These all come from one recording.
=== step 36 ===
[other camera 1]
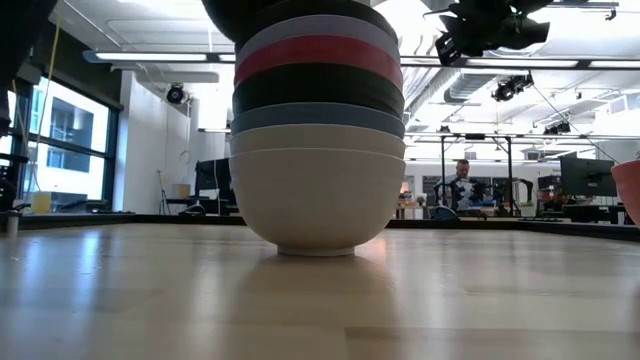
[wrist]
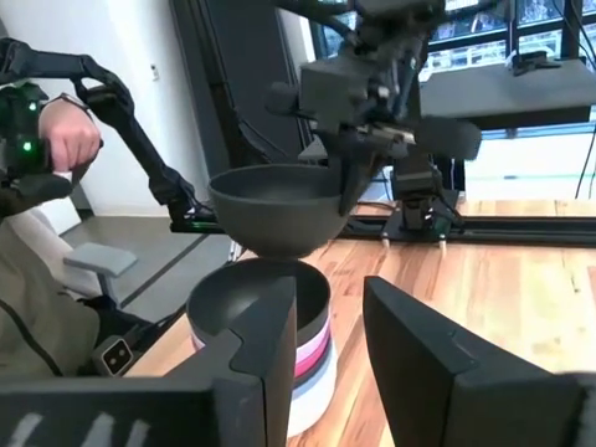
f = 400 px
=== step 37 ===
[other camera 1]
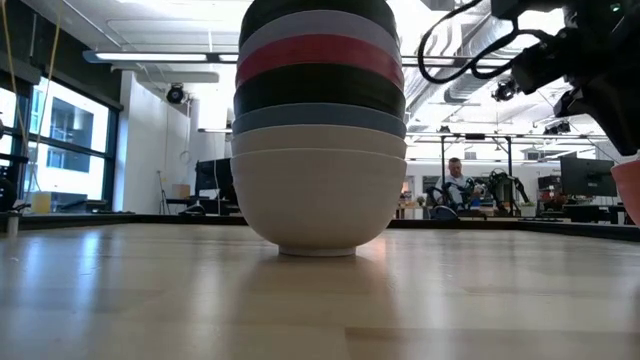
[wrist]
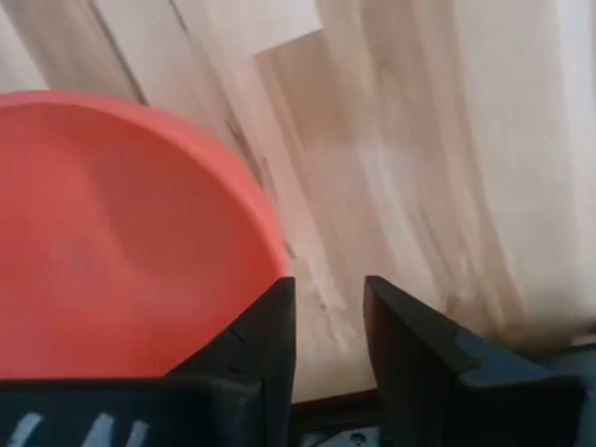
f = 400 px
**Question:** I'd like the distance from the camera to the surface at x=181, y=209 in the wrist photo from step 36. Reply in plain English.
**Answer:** The surface at x=181, y=209 in the wrist photo from step 36 sits 104.6 cm from the camera.

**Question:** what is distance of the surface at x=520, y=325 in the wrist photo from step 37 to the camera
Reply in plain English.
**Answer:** The estimated depth of the surface at x=520, y=325 in the wrist photo from step 37 from the camera is 21.8 cm.

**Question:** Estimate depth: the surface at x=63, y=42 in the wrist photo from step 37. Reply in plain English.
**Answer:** The surface at x=63, y=42 in the wrist photo from step 37 sits 18.1 cm from the camera.

